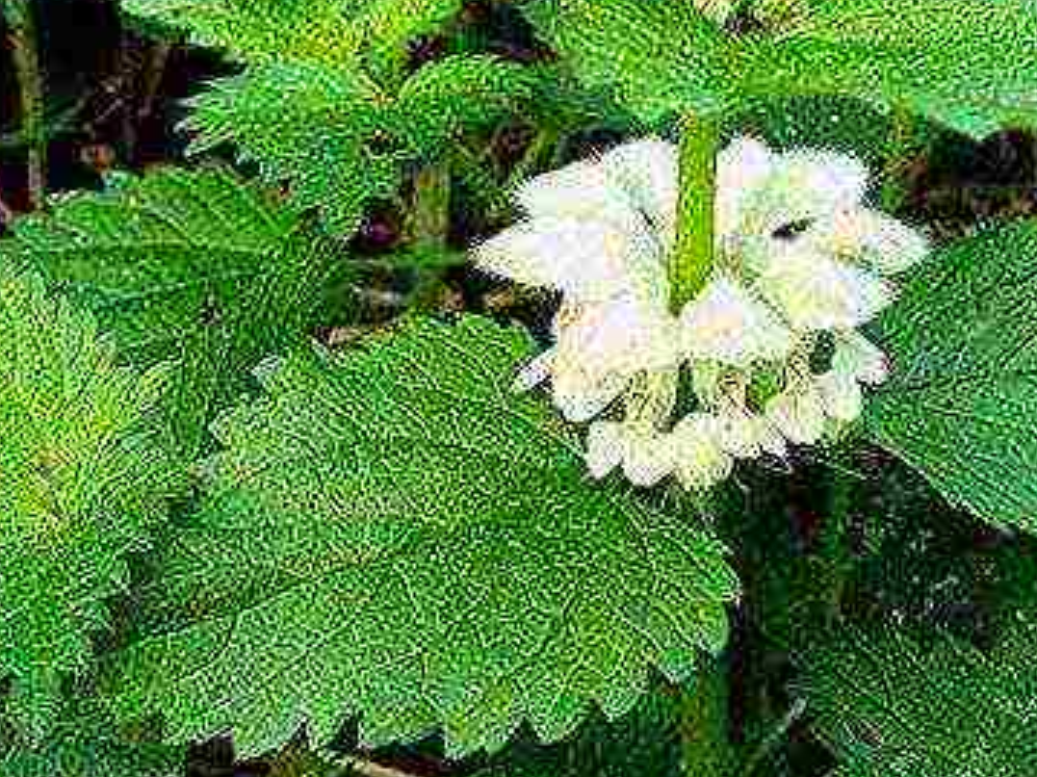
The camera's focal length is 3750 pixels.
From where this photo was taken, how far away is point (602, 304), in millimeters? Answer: Around 370 mm.
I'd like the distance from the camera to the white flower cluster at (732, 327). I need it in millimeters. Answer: It's 366 mm away.
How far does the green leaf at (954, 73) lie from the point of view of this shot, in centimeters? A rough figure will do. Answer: Somewhere near 33 cm.
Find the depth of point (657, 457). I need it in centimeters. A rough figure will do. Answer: 37 cm or so.
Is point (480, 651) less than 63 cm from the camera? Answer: Yes.
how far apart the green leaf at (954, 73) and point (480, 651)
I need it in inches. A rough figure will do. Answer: 3 in or so.
